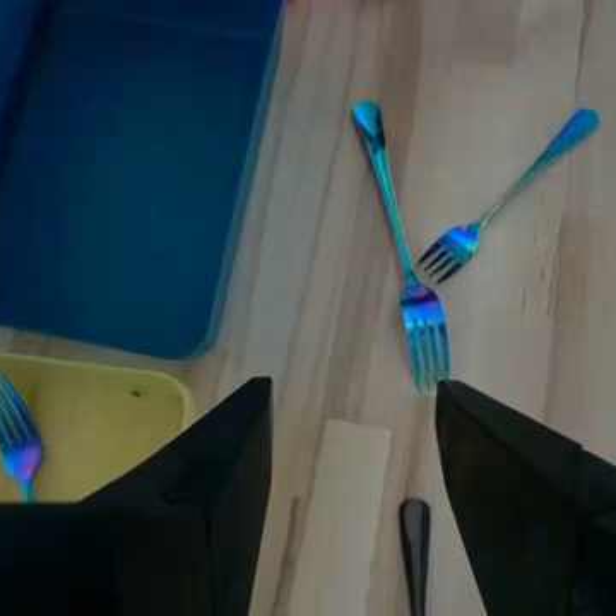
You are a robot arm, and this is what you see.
Q: Calculate the end-effector-frame translation, excluding approach, that aligns the gripper with the blue fork located at (4, 411).
A: left 20.6 centimetres, down 11.8 centimetres
Q: Does the blue utensil located at (449, 254) appear on the right-hand side relative to the gripper? Answer yes or no.
A: yes
Q: What's the remaining forward stroke to the blue tray located at (69, 221)?
A: 27.1 centimetres
Q: Suppose you drive the end effector forward by 50 centimetres. Would you still come up short of the blue utensil located at (449, 254)? Answer yes or no.
A: no
Q: With respect to the gripper, is the blue tray located at (69, 221) located on the left or on the right?
A: left
Q: how far ahead along the gripper direction is the blue fork located at (4, 411)
A: 20.2 centimetres
